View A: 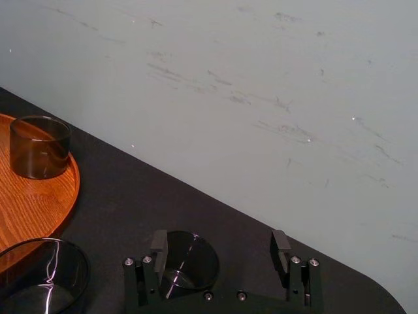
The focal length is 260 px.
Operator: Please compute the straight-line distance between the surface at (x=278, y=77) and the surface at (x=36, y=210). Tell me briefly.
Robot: About 34.8 cm, straight-line.
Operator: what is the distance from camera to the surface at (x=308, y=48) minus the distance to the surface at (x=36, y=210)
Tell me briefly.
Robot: Around 5.5 cm deeper.
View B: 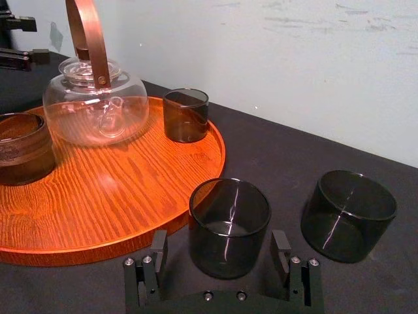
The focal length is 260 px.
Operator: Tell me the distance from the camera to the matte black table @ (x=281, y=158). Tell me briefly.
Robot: 36.5 cm, roughly.
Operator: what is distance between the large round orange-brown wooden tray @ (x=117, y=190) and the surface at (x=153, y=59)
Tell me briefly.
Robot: approx 38.1 cm
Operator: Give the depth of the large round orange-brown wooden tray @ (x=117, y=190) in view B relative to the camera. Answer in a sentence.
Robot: The depth is 28.8 cm.
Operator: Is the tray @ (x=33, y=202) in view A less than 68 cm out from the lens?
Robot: Yes
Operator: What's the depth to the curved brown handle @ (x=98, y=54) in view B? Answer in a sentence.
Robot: It's roughly 29.0 cm from the lens.
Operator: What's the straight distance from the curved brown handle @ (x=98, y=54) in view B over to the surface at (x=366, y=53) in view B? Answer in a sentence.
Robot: The distance is about 34.9 cm.
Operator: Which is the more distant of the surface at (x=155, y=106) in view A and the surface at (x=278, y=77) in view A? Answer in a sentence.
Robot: The surface at (x=155, y=106) in view A is further.
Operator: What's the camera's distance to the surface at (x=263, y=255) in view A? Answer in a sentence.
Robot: It's 36.0 cm away.
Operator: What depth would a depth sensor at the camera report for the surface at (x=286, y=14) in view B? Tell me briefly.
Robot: Maybe 38.3 cm.
